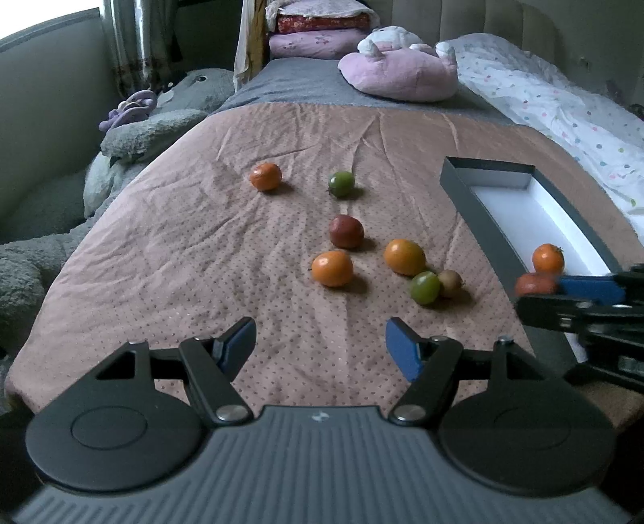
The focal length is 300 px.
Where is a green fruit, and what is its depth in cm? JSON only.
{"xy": [341, 184], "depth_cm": 35.9}
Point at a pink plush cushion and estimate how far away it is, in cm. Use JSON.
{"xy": [398, 74], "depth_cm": 60.5}
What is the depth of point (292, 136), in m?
0.478
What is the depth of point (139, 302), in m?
0.231
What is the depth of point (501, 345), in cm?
8.7
